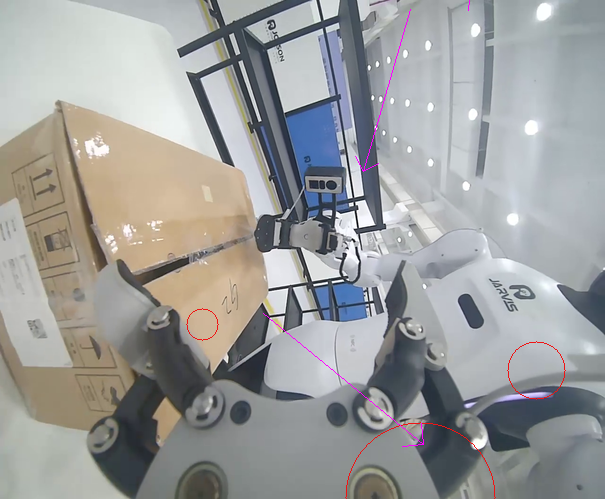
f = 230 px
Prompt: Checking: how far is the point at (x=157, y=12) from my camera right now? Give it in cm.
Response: about 141.2 cm

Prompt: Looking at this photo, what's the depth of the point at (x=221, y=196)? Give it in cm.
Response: about 31.7 cm

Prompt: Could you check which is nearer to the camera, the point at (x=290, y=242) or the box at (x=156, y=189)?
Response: the box at (x=156, y=189)

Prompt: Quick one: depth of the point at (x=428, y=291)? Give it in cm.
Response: about 47.1 cm

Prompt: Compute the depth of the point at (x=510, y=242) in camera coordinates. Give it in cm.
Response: about 367.0 cm

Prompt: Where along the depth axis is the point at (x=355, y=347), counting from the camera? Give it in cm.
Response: about 47.5 cm

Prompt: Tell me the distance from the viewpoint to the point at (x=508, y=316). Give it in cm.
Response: about 31.7 cm

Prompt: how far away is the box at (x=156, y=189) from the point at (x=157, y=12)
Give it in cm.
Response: about 217.8 cm

